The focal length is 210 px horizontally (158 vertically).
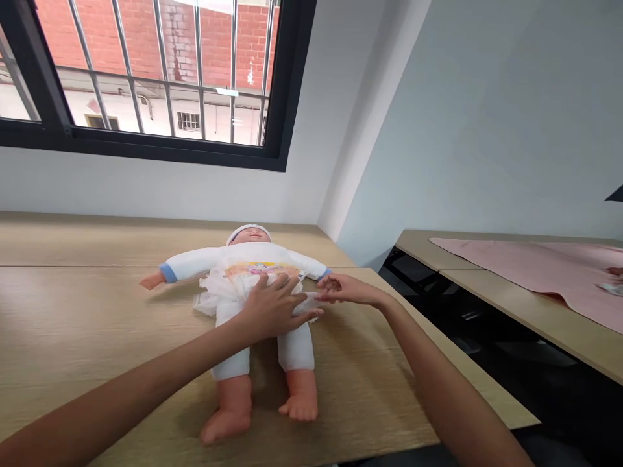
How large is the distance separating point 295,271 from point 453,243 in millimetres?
940

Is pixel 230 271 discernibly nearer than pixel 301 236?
Yes

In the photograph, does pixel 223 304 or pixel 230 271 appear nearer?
pixel 223 304

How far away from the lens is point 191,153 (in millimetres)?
753

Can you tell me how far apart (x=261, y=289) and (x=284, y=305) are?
0.048 meters

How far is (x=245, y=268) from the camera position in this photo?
361 mm

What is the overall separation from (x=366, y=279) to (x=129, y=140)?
1017mm

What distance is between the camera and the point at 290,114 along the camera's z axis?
2.191 feet

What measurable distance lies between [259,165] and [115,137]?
0.521 meters

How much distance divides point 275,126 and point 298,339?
792 mm

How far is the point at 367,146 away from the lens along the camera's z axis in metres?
0.643

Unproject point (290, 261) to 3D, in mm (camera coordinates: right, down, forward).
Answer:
(-47, 78, 439)

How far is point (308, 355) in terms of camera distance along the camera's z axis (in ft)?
0.970

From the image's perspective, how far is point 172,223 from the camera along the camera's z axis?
2.471 ft

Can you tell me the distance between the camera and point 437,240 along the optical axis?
107.6 centimetres

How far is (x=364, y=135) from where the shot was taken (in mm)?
659

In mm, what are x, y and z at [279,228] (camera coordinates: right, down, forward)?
(-143, -32, 891)

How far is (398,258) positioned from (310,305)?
86.4cm

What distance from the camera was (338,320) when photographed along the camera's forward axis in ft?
1.365

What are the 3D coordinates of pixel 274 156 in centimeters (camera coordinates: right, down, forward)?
(-13.7, -37.6, 74.3)
